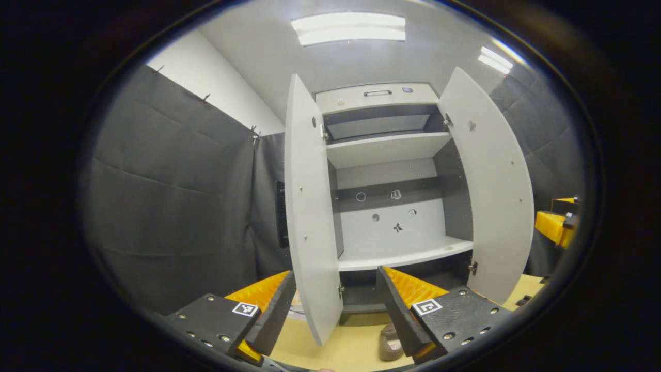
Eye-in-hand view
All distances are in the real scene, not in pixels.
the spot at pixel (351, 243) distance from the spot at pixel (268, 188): 627 millimeters
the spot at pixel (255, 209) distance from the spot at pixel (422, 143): 984 millimeters
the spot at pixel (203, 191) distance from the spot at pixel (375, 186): 967 millimeters
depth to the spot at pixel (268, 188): 988 millimeters
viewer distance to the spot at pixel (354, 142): 558 millimeters
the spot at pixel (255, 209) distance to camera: 951 millimeters
